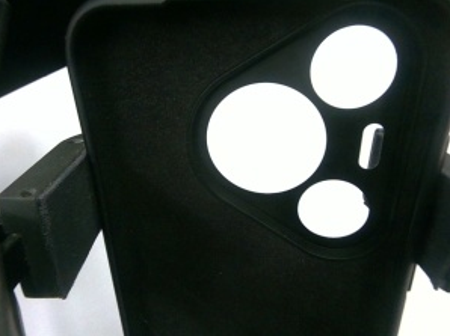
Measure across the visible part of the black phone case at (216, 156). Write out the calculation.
True size ≈ 8.0 cm
Edge pixels: (90, 157), (443, 155)
Size in the image = √((443 − 90)² + (157 − 155)²) = 353 px
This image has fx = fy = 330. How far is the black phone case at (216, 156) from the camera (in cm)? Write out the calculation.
Distance = focal length × true size ÷ size in the image = 330 × 8.0 ÷ 353 = 7.5 cm
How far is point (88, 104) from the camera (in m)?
0.076
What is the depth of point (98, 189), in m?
0.080
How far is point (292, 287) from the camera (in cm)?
7.9
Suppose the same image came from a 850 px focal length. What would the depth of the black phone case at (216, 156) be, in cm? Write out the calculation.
Distance = focal length × true size ÷ size in the image = 850 × 8.0 ÷ 353 = 19.3 cm
